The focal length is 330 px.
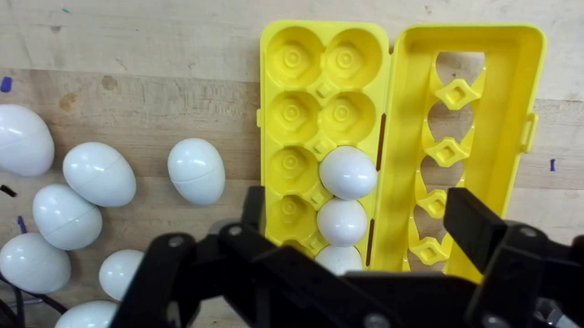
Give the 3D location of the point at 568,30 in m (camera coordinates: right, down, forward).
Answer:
(0.250, -0.123, 0.305)

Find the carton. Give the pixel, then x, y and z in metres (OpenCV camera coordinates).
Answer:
[292,68], at (-0.002, -0.085, 0.291)

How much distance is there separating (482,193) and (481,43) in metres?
0.130

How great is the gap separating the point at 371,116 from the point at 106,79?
230 millimetres

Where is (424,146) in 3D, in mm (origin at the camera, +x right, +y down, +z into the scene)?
(114, -16, 292)

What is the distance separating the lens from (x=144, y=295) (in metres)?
0.084

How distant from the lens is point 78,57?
10.97 inches

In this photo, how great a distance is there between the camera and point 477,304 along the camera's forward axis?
75mm

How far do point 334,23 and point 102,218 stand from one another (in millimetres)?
279

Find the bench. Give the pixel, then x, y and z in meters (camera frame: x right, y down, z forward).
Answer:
(182, 105), at (-0.099, -0.054, 0.297)

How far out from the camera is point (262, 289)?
0.095 meters

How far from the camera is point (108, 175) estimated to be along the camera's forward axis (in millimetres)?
273

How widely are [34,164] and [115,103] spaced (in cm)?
7.9

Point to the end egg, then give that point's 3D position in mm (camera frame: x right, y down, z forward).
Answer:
(348, 172), at (45, 6, 275)

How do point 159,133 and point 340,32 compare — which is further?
point 159,133

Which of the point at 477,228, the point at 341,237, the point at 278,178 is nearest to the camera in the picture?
the point at 477,228

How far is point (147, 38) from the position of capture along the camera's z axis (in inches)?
10.97

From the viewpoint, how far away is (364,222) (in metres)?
0.296

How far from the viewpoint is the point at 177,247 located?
0.103m

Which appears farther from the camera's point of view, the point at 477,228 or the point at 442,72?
the point at 442,72
